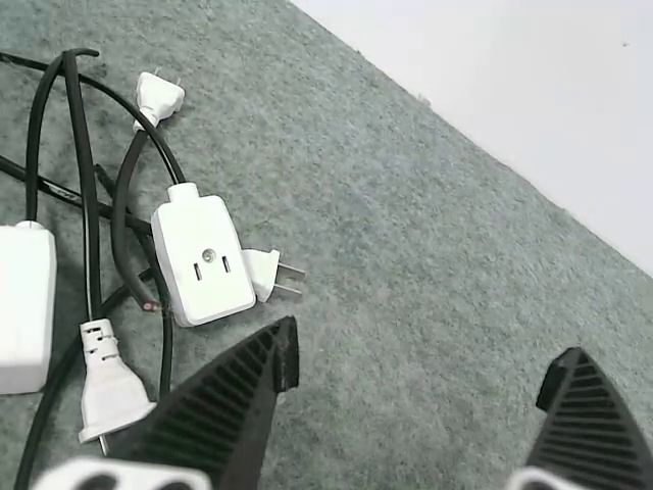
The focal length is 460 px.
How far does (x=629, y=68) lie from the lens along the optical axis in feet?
1.175

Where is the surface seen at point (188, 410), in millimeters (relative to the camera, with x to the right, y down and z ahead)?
(-28, 31, 88)

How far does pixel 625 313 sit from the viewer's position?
1.244ft

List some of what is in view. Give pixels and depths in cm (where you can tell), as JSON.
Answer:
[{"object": "looped cords", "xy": [84, 153]}, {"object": "single-outlet socket", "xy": [205, 267], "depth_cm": 19.9}, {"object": "loose plug", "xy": [107, 388], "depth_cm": 16.0}, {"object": "small plug", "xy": [267, 274], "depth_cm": 22.0}]

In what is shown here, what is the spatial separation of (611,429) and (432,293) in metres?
0.185

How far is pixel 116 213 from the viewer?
0.194m

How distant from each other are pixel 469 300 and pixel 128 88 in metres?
0.241

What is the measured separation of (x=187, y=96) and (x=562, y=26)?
290 millimetres

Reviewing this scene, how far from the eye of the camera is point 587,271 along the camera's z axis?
15.33 inches

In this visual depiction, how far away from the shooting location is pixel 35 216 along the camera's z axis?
0.184 m

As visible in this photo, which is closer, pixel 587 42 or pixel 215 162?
pixel 215 162

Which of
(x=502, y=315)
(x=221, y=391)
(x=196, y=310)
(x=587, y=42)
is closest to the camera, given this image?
(x=221, y=391)

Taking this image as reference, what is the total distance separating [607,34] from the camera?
35.1cm

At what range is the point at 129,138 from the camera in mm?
234

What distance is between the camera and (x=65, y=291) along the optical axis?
0.176 meters

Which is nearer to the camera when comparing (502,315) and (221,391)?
(221,391)

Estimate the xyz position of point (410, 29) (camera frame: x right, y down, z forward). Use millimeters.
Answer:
(67, -191, 407)

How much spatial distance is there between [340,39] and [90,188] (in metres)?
0.308
